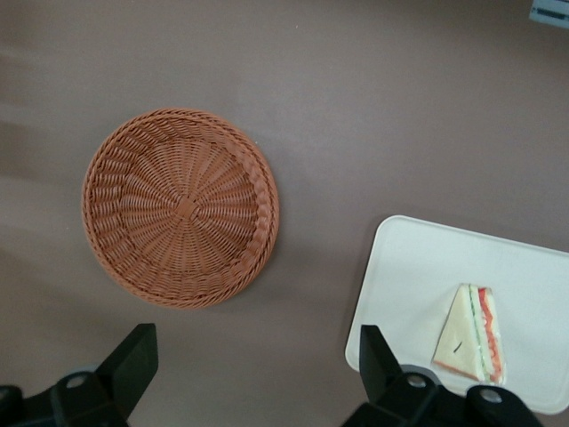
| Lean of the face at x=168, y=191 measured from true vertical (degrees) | 88 |
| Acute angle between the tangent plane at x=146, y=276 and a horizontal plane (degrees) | 47 |
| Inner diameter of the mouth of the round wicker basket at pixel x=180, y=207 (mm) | 275 |
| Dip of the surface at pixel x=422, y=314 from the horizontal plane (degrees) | 0 |
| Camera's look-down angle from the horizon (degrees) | 84 |
